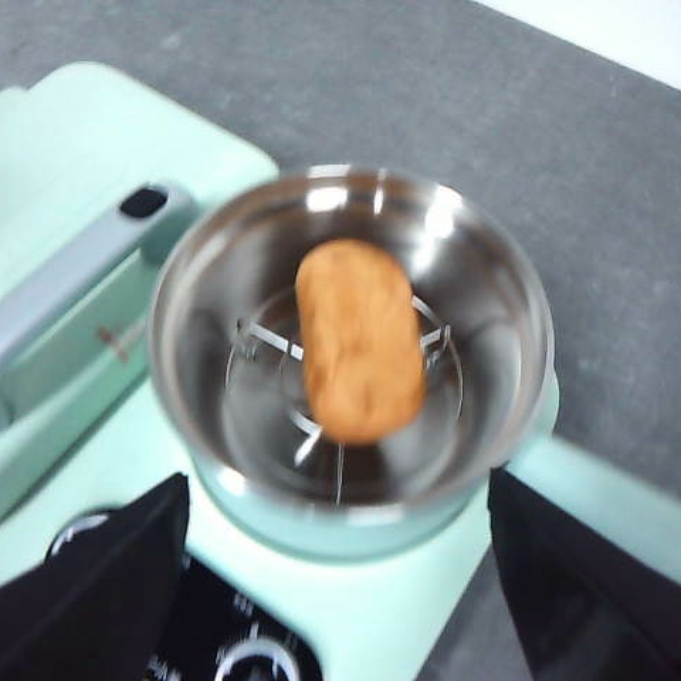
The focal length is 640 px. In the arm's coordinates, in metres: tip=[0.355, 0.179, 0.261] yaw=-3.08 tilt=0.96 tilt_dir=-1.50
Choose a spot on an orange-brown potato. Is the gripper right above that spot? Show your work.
Orange-brown potato: pixel (361, 358)
Spot straight below the gripper: (340, 641)
Gap right in the picture ≈ 0.007 m
Gap up in the picture ≈ 0.085 m
Picture right, in the arm's axes = (cos(yaw), sin(yaw)) = (cos(-3.08), sin(-3.08)) = (-0.998, -0.062)
Picture up, in the arm's axes = (-sin(yaw), cos(yaw)) = (0.062, -0.998)
Move = gap right × picture right + gap up × picture up = 0.007 × (-0.998, -0.062) + 0.085 × (0.062, -0.998) = (-0.002, -0.085) m
New position = tip + move = (0.355, 0.179) + (-0.002, -0.085) = (0.353, 0.094) m
Length of the move = √((-0.002)² + (-0.085)²) = 0.085 m
Lined up (within 0.02 m)? 0.085 ≥ 0.02, so no
